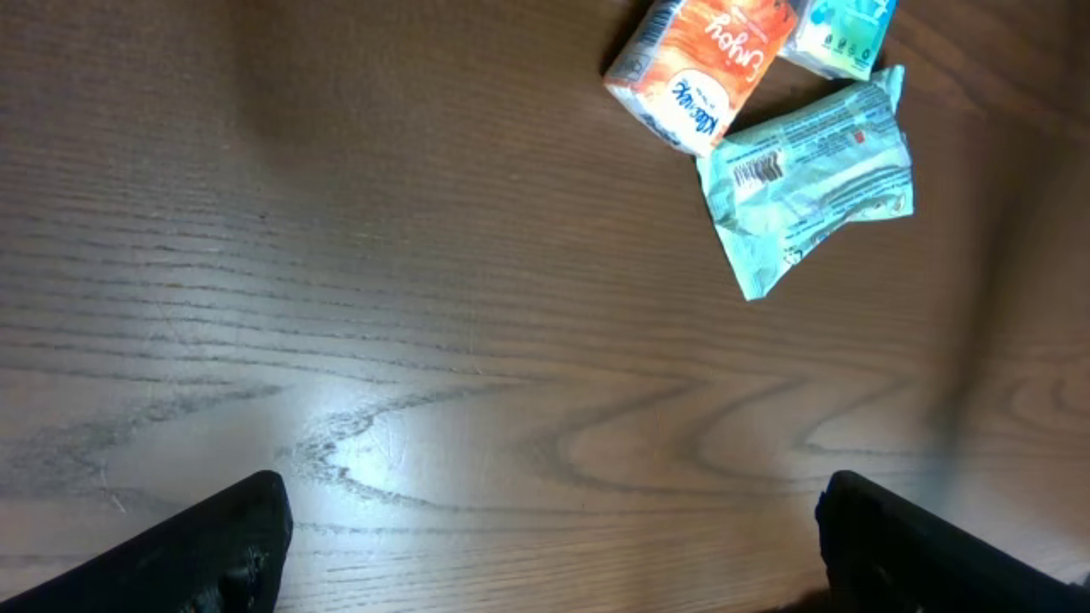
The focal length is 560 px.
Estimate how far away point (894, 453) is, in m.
0.43
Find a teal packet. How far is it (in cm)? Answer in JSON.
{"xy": [808, 172], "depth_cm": 26.0}
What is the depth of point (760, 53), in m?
0.23
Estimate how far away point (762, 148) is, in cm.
25.6
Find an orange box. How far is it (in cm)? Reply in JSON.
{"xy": [694, 60], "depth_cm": 21.8}
